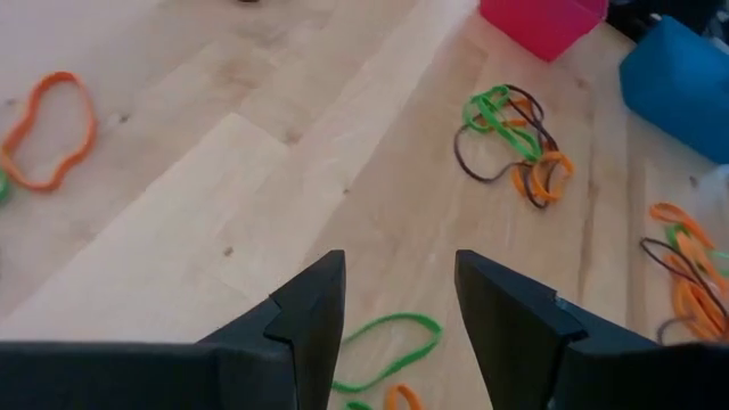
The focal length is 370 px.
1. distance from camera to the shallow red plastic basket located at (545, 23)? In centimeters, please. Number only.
40.2
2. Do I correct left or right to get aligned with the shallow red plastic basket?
right
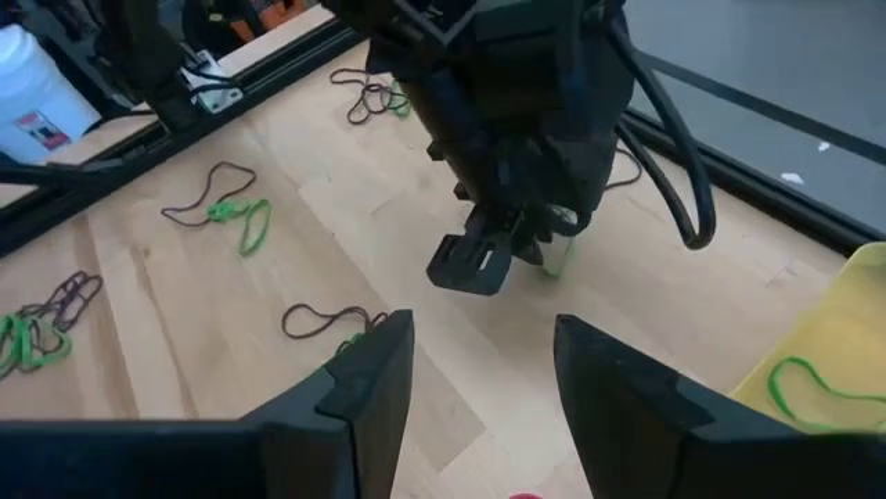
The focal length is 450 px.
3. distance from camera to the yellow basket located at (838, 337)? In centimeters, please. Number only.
31.5
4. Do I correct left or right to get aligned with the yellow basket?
right
